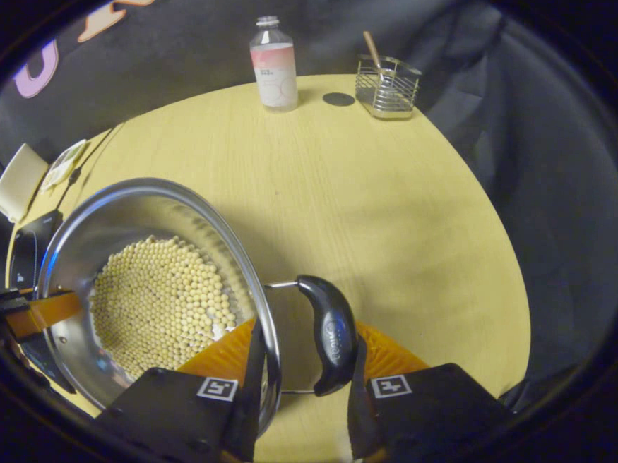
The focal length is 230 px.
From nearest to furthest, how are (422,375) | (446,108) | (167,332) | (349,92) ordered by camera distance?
(422,375) < (167,332) < (349,92) < (446,108)

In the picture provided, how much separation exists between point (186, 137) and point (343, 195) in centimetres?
27.6

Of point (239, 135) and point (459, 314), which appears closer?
point (459, 314)

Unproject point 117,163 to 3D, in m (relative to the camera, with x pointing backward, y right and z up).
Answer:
(-0.283, -0.345, 0.140)

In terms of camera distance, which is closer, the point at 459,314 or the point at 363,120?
the point at 459,314

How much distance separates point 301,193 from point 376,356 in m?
0.196

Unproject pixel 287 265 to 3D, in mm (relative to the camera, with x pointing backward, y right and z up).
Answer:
(-205, -19, -35)

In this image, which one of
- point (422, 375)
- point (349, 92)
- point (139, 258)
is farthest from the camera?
point (349, 92)

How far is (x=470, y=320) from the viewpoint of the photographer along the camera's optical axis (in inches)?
6.80

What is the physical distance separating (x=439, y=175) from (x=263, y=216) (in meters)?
0.233

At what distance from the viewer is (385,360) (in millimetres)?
87

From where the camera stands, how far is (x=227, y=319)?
16.9 centimetres

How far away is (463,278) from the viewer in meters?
0.194

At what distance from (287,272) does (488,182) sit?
0.752 metres

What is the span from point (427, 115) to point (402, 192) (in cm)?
50.2

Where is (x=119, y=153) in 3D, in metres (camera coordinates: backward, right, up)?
(-0.297, -0.365, 0.171)

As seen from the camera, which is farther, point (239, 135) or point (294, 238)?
point (239, 135)

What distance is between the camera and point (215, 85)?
1.226 feet

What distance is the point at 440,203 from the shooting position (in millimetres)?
237

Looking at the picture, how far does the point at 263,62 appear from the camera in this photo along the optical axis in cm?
22.7

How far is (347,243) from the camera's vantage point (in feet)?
0.705

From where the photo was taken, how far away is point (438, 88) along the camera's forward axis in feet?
1.398

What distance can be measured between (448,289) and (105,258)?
15.02 inches
